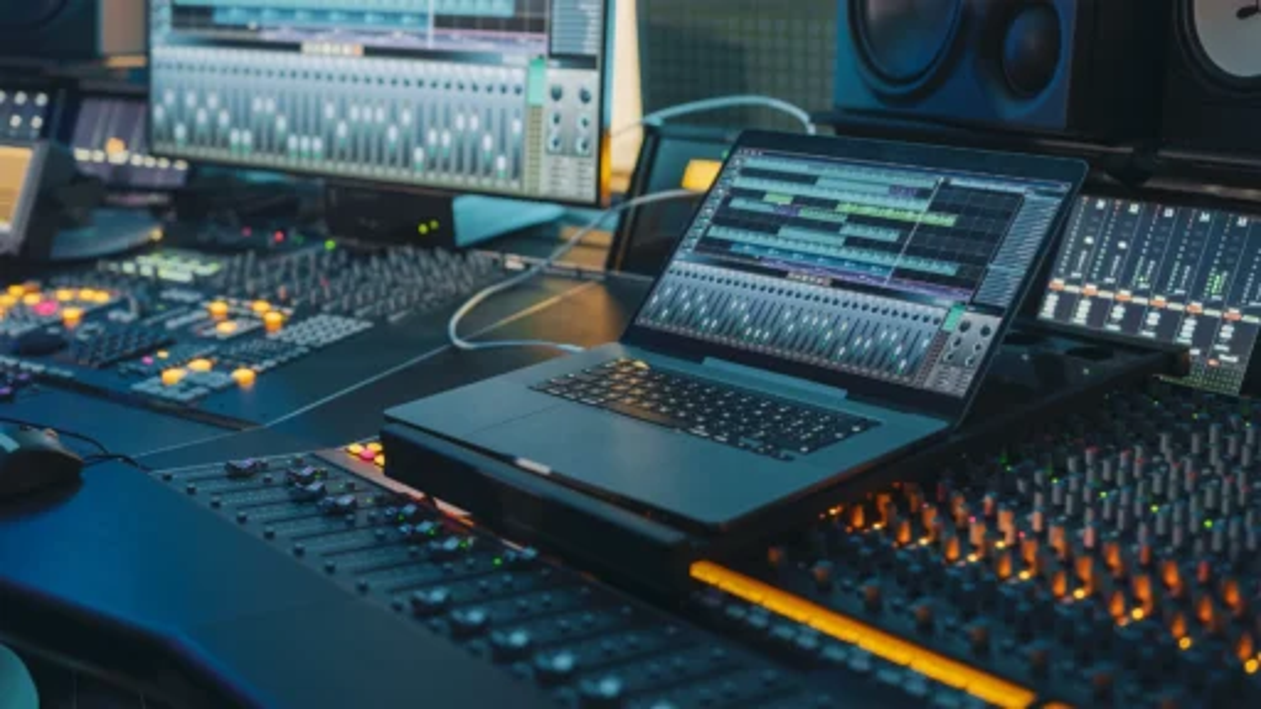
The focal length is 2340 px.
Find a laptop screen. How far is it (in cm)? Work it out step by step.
Position in the image: (863, 259)
Opposite edges: (656, 284), (1050, 240)
Apparent size = sqrt((1050 - 656)**2 + (284 - 240)**2) = 396 px
Real size ~ 28.6 cm
Distance = focal length * real size / apparent size = 2340 * 28.6 / 396 = 169.0 cm
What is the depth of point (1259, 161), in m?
1.702
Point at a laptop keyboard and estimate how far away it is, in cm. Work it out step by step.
Position in the image: (708, 409)
Opposite edges: (535, 385), (875, 427)
Apparent size = sqrt((875 - 535)**2 + (427 - 385)**2) = 343 px
Real size ~ 23.4 cm
Distance = focal length * real size / apparent size = 2340 * 23.4 / 343 = 159.6 cm
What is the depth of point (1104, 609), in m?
1.340
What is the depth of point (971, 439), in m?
1.564
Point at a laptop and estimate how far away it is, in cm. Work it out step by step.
Position in the image: (786, 331)
Opposite edges: (515, 464), (1082, 178)
Apparent size = sqrt((1082 - 515)**2 + (464 - 178)**2) = 635 px
Real size ~ 44.6 cm
Distance = focal length * real size / apparent size = 2340 * 44.6 / 635 = 164.4 cm
